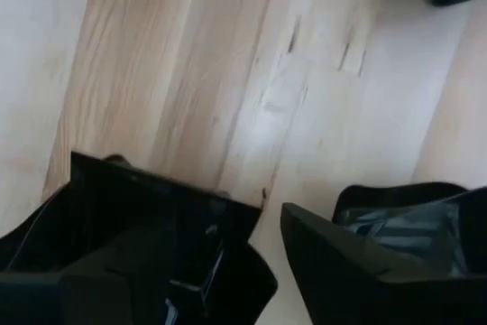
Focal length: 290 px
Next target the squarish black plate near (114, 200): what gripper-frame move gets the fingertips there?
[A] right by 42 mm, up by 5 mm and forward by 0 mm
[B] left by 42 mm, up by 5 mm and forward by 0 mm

B

